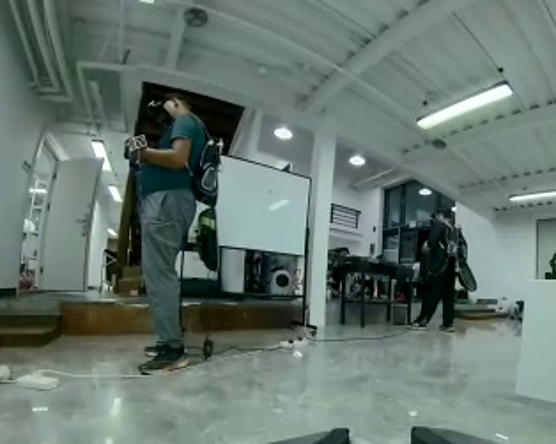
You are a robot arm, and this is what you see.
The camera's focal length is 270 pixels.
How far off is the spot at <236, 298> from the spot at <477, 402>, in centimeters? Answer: About 270.2 centimeters, straight-line.
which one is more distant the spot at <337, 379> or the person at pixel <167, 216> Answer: Probably the person at pixel <167, 216>.
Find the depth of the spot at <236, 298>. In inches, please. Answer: 120.9 inches, roughly.
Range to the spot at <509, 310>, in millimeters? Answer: Close to 4142 millimeters.
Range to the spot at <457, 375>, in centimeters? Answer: It's about 102.4 centimeters away.
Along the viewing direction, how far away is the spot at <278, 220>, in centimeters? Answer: About 286.6 centimeters from the camera.
